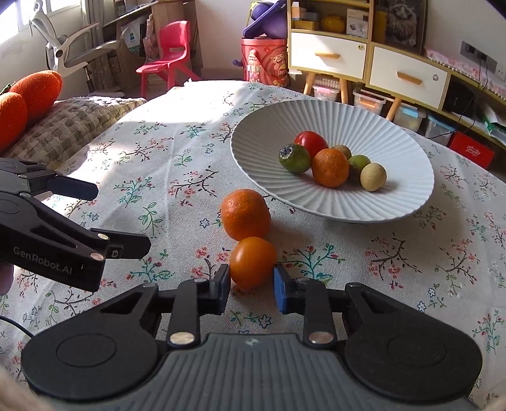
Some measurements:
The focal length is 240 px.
- Tell me the width of the green fruit @ [294, 157] in the real world.
- 3.0 centimetres
- Between the smooth orange fruit @ [245, 210] and the green fruit @ [294, 157], which is nearer the lens?
- the smooth orange fruit
- How much is the distance from the red tomato @ [310, 140] to the smooth orange fruit @ [245, 210]?
- 11.2 centimetres
